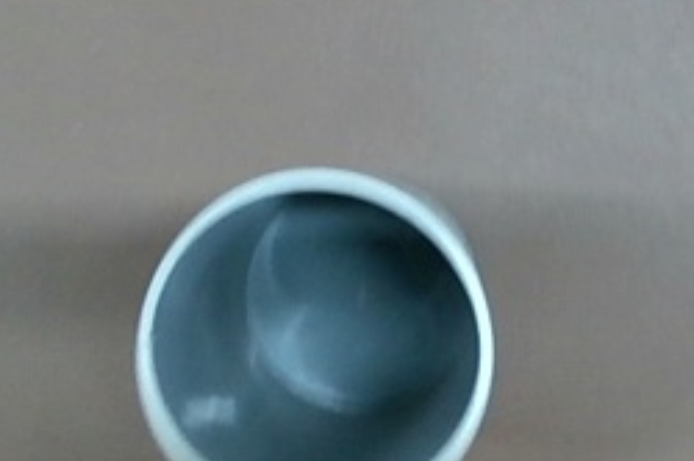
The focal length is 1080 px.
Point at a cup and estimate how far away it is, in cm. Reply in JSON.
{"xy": [315, 323], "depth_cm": 33.5}
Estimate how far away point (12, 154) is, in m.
0.33
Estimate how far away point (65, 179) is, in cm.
33.3
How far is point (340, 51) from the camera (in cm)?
32.9
